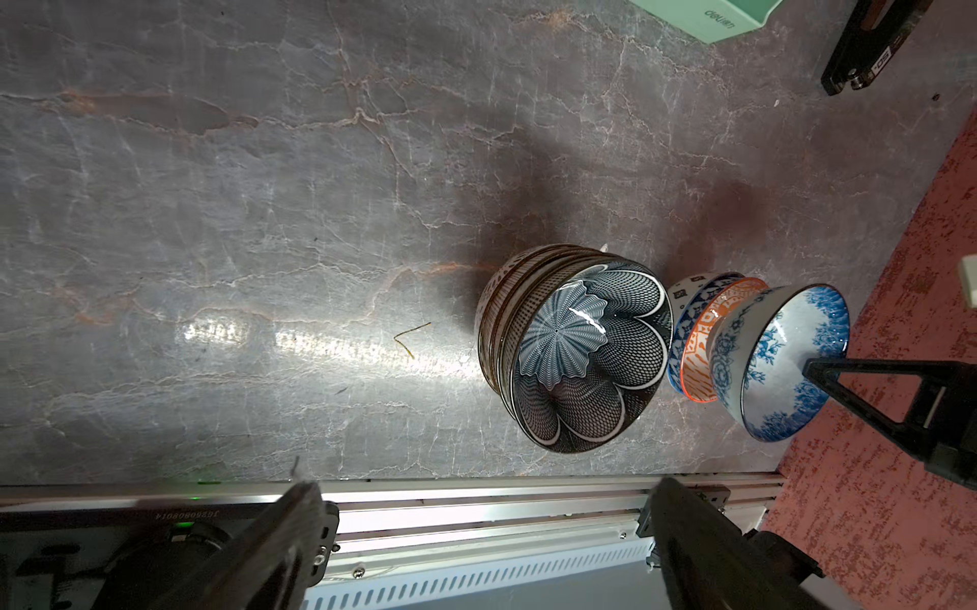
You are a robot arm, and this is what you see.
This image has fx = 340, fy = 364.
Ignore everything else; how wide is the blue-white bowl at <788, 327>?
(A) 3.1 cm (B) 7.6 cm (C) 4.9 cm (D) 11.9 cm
D
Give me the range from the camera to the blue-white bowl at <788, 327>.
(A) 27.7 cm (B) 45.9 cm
A
